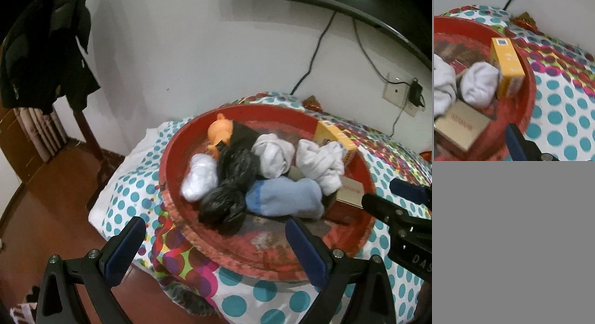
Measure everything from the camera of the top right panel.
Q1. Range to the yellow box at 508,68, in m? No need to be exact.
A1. Looks like 0.21m.

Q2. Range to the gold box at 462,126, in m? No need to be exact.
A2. Looks like 0.15m.

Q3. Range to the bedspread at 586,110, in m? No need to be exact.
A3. Looks like 0.27m.

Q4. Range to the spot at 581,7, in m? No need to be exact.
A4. Looks like 0.35m.

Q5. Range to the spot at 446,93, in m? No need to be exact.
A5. Looks like 0.16m.

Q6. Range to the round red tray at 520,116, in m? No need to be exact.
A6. Looks like 0.20m.

